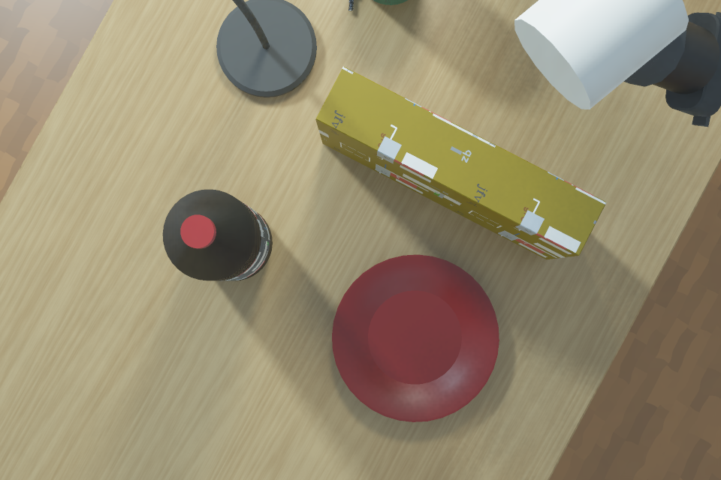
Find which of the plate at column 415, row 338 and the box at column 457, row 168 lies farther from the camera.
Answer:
the plate
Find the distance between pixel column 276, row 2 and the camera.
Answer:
approx. 1.37 m
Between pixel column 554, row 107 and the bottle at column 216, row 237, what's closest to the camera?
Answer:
the bottle at column 216, row 237
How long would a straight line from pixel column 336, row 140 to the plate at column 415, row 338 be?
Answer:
approx. 0.26 m
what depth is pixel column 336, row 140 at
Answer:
approx. 1.27 m
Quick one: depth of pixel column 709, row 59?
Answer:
approx. 1.05 m
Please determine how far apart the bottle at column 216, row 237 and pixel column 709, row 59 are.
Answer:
approx. 0.46 m
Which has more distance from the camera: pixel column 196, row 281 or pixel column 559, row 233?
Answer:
pixel column 196, row 281
